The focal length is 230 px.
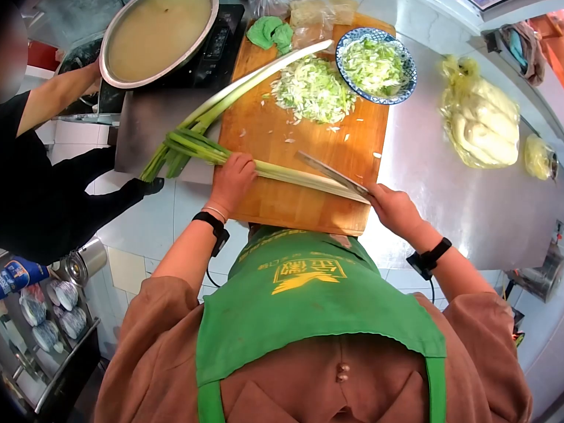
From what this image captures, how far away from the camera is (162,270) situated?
0.346m

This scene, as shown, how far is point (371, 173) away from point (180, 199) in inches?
47.30

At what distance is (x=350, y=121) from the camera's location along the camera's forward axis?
541 mm

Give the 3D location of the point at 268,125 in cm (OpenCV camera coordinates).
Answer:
(-3.7, -21.6, 54.3)

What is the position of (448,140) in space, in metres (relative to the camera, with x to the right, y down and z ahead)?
(0.561, -0.244, 0.593)

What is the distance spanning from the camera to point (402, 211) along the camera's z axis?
390 mm

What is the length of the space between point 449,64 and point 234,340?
91.1 centimetres

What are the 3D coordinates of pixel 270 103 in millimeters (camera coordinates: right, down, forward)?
(-33, -272, 527)

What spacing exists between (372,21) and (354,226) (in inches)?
25.32

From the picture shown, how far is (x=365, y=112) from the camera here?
533 millimetres

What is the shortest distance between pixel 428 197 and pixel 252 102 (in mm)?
604

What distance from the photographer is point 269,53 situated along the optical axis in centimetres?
48.7

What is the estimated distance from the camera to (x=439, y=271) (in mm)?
338

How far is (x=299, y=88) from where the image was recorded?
493 millimetres

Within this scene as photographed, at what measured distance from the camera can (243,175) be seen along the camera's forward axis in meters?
0.492

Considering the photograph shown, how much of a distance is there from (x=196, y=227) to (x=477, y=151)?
2.840 ft

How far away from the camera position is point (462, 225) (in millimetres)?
660

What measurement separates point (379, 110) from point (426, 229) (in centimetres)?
35.0
